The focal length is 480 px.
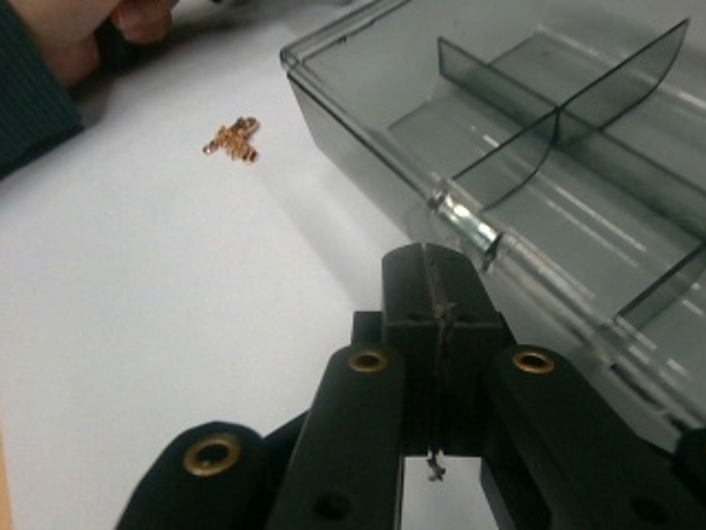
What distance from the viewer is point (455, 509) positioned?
11.7 cm

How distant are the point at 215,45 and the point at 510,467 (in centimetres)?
27.4

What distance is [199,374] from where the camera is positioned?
156mm

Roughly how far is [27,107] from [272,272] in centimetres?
15.9

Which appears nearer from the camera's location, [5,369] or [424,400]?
[424,400]

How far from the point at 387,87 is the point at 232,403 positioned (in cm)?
12.6

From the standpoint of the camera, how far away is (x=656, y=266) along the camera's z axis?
0.446 ft

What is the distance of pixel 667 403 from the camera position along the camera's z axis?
0.116 m

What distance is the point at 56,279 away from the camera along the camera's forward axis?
0.196 m

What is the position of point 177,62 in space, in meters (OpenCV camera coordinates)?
(-0.097, -0.112, 0.270)

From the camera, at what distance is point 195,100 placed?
0.245 meters

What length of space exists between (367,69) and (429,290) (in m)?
0.113

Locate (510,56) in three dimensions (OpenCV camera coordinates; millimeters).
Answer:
(68, -90, 204)

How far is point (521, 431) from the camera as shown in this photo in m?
0.060

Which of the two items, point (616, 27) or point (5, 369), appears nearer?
point (5, 369)

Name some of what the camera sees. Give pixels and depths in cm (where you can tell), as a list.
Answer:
- box (614,199): 15.1 cm
- small shiny latch (466,228)

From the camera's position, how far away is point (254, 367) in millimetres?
152

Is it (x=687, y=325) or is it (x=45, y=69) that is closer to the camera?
(x=687, y=325)
